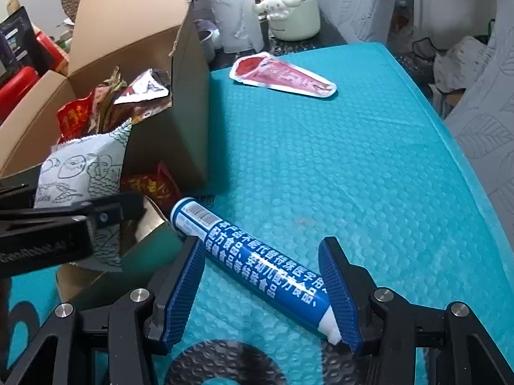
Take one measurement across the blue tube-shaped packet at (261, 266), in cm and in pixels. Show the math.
Physical span ≈ 2.8 cm
Endpoints: (248, 287), (274, 248)
Span in the image = √((274 − 248)² + (287 − 248)²) = 47 px
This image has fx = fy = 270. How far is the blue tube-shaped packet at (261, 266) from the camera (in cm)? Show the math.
Distance = focal length × physical span ÷ span in the image = 270 × 2.8 ÷ 47 = 16.1 cm
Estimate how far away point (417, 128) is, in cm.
22.1
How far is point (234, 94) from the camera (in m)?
0.34
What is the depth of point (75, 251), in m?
0.10
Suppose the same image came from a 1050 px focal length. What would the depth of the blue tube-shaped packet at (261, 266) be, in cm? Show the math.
Distance = focal length × physical span ÷ span in the image = 1050 × 2.8 ÷ 47 = 62.6 cm
